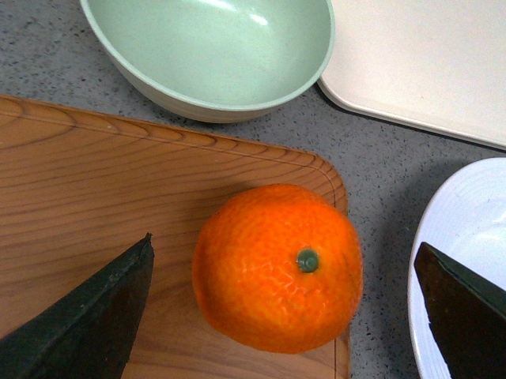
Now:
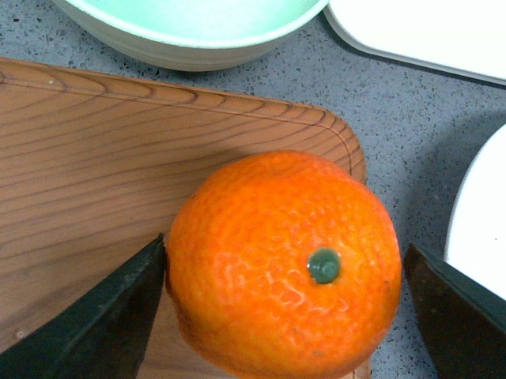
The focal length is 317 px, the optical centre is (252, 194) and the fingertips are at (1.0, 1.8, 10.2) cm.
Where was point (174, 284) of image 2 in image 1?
[203, 273]
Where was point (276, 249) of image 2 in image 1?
[276, 247]
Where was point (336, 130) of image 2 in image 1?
[323, 171]
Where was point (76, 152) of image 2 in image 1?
[123, 180]
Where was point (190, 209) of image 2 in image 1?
[216, 221]
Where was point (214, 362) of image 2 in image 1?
[228, 331]
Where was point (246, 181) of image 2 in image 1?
[256, 203]
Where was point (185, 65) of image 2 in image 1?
[207, 119]
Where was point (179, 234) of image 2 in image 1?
[207, 237]
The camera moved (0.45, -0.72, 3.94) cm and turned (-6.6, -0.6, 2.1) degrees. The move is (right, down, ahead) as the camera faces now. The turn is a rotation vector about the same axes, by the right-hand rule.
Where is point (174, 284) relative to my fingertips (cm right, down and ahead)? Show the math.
In image 1: (203, 273)
Lens distortion: small
Without the rotation = (203, 273) rotated by (6.6, 0.6, -2.1) degrees = (210, 237)
Parallax in y = 237 − 284 = -47 px
Pixels from centre = 237 − 194 = 43 px
Depth = (focal length × move down − pixels from centre × move ahead) ÷ parallax = (317 × (-0.72) − 43 × 3.94) ÷ (-47) = (-228.24 − 169.42) ÷ (-47) = -397.66 ÷ (-47) = 8.5 cm
Right of the camera = (x − centre x) × depth ÷ focal length = (174 − 252) × 8.5 ÷ 317 = -2.1 cm
Down from the camera = (y − centre y) × depth ÷ focal length = (284 − 194) × 8.5 ÷ 317 = 2.4 cm
From the fingertips = (right, down, depth) − fingertips = (-2.1, 2.4, 8.5) − (1.0, 1.8, 10.2) = (-3.1, 0.6, -1.7) cm
Is that point where the fingertips would close? maybe
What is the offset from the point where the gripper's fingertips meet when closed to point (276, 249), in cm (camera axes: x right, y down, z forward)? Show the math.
In image 1: (276, 247)
Lens distortion: small
Without the rotation = (276, 247) rotated by (6.6, 0.6, -2.1) degrees = (280, 209)
Parallax in y = 209 − 249 = -40 px
Pixels from centre = 209 − 194 = 15 px
Depth = (focal length × move down − pixels from centre × move ahead) ÷ parallax = (317 × (-0.72) − 15 × 3.94) ÷ (-40) = (-228.24 − 59.1) ÷ (-40) = -287.34 ÷ (-40) = 7.2 cm
Right of the camera = (x − centre x) × depth ÷ focal length = (276 − 252) × 7.2 ÷ 317 = 0.5 cm
Down from the camera = (y − centre y) × depth ÷ focal length = (249 − 194) × 7.2 ÷ 317 = 1.2 cm
From the fingertips = (right, down, depth) − fingertips = (0.5, 1.2, 7.2) − (1.0, 1.8, 10.2) = (-0.5, -0.6, -3.0) cm
Is that point where the fingertips would close? no
